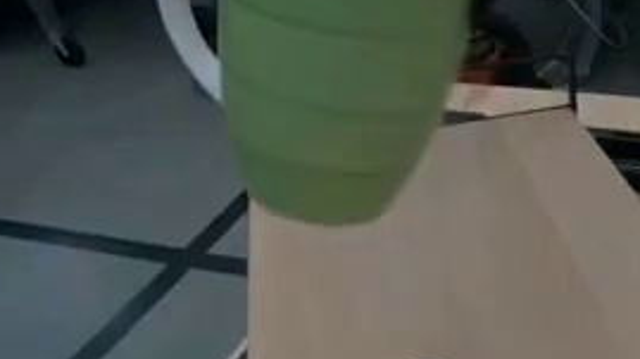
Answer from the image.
What distance is the spot at 626,34 from the camera at? -> 3.06 m
Camera distance of the spot at 139,246? -> 2.21 m
Which one is more distant from the lens: the spot at 629,129 or the spot at 17,341? -> The spot at 17,341
Report the depth value at the spot at 215,227. -> 2.22 m
